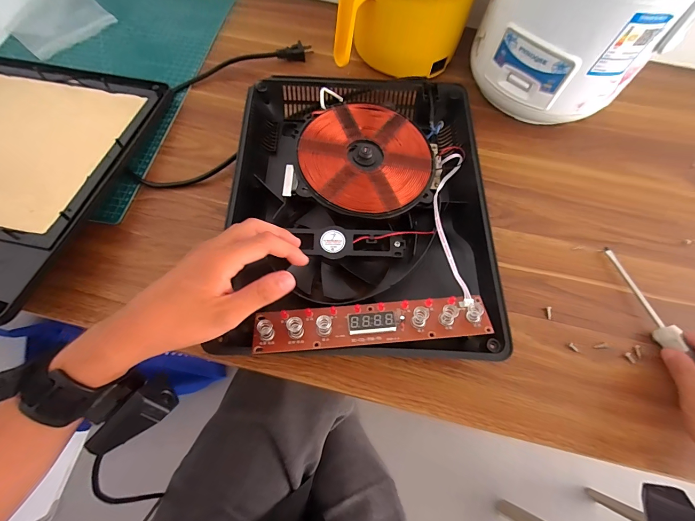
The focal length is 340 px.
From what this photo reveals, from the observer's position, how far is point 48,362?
0.763ft

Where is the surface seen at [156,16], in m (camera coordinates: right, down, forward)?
(-0.309, -0.394, 0.542)

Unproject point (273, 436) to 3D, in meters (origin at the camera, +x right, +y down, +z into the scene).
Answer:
(-0.084, 0.199, 0.378)

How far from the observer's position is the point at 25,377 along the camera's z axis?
0.730 feet

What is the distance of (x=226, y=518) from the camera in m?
0.360

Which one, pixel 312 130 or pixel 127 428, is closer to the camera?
pixel 127 428

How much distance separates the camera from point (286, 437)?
14.83 inches

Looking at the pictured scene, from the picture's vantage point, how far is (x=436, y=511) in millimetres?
1011

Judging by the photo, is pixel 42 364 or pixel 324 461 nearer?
pixel 42 364

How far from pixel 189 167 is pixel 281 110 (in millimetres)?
139

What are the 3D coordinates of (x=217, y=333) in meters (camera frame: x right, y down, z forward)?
(-0.100, 0.056, 0.259)

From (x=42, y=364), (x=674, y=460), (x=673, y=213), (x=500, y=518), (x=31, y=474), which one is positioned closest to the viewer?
(x=42, y=364)

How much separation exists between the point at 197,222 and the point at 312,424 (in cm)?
27.6

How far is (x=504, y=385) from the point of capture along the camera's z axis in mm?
333

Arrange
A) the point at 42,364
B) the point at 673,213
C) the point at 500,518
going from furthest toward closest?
the point at 500,518 → the point at 673,213 → the point at 42,364

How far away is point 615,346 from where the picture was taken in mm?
352

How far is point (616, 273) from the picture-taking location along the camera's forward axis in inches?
15.00

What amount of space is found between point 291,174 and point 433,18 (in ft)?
0.920

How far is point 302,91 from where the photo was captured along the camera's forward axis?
451 mm

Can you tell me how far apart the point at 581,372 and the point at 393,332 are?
208mm

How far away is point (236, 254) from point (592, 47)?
1.402ft

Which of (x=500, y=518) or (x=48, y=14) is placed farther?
(x=500, y=518)

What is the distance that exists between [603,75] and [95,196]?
1.944 feet
